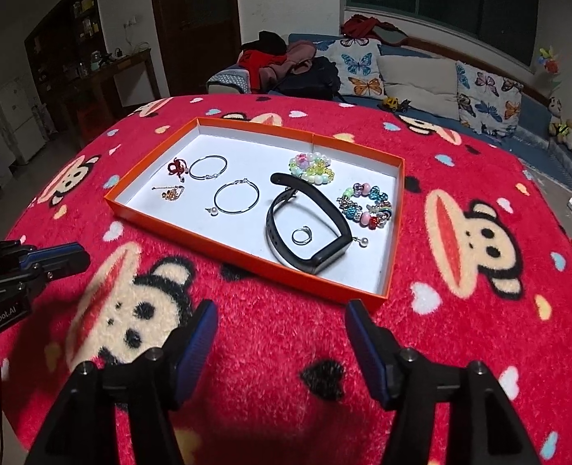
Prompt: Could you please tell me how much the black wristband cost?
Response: I'm sorry, but the photo can't tell me what the black wristband cost.

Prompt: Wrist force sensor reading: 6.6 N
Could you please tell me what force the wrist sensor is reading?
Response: The wrist sensor is reading 6.6 N.

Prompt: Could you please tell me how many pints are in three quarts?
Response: There are six pints in three quarts.

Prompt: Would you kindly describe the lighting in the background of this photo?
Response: Rather dim.

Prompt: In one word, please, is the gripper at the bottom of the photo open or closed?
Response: Open

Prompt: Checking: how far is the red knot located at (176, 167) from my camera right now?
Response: 29.2 centimetres

